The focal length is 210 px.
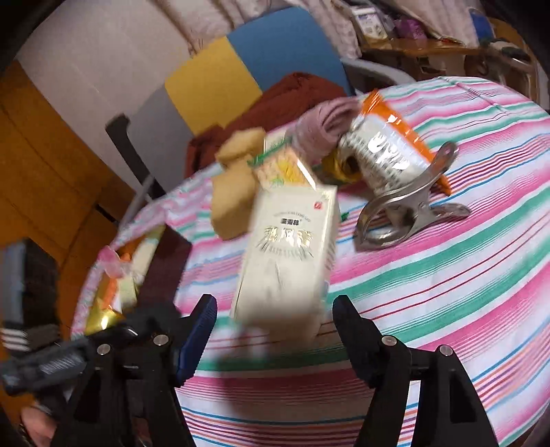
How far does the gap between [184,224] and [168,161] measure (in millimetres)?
829

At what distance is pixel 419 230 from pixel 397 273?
0.04 meters

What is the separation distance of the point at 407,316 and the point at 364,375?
82 mm

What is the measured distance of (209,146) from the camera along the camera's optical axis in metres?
0.71

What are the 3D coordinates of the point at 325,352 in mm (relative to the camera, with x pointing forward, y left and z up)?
(136, -37, -80)

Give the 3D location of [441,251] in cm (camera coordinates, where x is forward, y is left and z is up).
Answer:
(12.9, -13.2, -0.8)

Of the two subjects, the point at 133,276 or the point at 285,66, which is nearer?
the point at 133,276

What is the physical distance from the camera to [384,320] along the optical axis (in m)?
0.13

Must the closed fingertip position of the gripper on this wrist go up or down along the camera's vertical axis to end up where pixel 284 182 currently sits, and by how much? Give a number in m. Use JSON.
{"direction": "up", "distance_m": 0.093}

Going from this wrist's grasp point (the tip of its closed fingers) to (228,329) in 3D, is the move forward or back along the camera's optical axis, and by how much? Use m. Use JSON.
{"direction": "forward", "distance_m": 0.058}

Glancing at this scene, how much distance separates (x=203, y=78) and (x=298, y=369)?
1035 millimetres

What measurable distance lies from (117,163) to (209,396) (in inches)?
66.55

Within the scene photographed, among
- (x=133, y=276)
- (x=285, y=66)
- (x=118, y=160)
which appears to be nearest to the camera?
(x=133, y=276)

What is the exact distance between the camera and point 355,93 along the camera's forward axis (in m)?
0.69

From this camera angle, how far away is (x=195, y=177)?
0.46m

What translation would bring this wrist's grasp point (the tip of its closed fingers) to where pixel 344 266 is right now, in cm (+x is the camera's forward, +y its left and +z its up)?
(3.9, -5.8, 1.6)

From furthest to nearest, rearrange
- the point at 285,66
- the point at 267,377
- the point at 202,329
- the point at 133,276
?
the point at 285,66, the point at 133,276, the point at 267,377, the point at 202,329

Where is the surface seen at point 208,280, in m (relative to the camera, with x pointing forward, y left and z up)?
(0.239, 0.077, -0.045)

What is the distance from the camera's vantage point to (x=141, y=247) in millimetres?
307

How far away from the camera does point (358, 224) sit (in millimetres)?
157

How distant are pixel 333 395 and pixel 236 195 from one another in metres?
0.21

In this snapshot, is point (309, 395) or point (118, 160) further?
point (118, 160)

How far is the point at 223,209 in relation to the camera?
0.23 meters

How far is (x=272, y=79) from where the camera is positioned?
2.251 ft

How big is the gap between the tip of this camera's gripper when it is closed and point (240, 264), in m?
0.11

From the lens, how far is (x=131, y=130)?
0.87m

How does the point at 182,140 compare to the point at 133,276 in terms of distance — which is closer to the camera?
the point at 133,276
